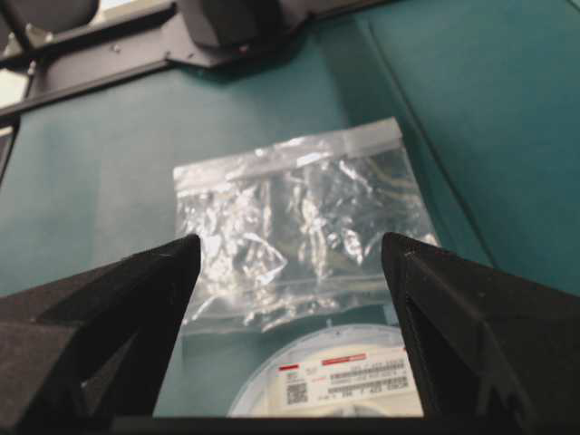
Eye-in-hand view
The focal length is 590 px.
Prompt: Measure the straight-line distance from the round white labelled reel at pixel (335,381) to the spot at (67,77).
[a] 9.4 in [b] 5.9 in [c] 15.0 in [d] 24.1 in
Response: [d]

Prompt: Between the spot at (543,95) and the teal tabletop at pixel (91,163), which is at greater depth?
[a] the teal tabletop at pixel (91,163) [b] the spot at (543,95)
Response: [a]

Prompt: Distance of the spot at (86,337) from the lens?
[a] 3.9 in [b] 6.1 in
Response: [a]

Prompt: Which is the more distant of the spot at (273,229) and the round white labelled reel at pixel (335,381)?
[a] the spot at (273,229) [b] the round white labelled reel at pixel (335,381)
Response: [a]

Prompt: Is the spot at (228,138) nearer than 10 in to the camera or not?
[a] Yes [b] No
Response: [b]

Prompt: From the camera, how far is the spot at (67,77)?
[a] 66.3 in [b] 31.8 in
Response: [b]

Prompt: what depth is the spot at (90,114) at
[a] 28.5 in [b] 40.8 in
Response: [a]

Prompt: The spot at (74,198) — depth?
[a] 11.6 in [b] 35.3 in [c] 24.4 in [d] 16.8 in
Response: [c]

